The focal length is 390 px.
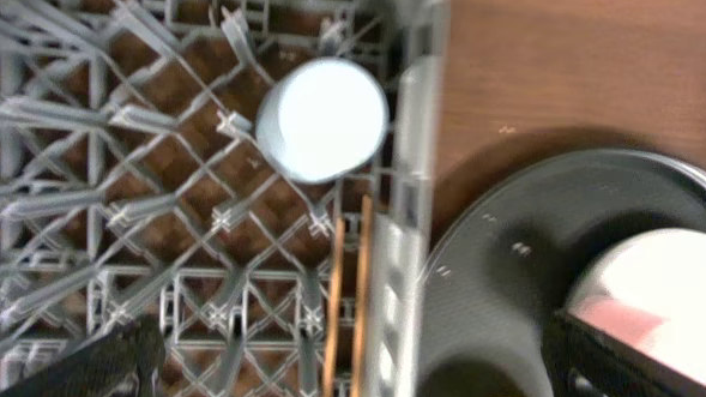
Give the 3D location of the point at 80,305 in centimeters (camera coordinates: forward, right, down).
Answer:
(28.5, -20.0, 7.8)

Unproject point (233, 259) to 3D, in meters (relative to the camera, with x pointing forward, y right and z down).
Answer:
(0.295, -0.091, 0.046)

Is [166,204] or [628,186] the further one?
[628,186]

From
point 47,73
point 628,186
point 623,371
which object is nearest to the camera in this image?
point 623,371

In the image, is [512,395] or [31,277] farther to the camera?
[512,395]

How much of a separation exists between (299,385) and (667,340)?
0.864ft

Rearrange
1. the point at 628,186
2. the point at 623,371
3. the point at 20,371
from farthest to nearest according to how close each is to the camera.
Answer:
1. the point at 628,186
2. the point at 20,371
3. the point at 623,371

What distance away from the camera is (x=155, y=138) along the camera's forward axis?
10.82 inches

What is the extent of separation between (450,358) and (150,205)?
26.4cm

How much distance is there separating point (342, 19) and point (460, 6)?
0.101 metres

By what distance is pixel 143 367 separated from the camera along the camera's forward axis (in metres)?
0.087

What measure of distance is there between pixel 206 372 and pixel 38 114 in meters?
0.207

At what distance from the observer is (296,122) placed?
0.644 feet

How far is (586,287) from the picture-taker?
0.330 metres

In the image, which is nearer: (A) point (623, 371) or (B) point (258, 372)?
(A) point (623, 371)

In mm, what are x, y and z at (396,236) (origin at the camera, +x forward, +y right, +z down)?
(235, 26, 23)

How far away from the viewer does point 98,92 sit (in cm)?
27.2

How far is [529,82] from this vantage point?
32.3 centimetres

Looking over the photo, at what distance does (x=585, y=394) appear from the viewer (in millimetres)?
82

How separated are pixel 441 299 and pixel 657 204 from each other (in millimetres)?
213

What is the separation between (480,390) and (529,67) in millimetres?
279

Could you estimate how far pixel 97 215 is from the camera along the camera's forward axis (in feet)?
0.914

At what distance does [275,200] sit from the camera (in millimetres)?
297
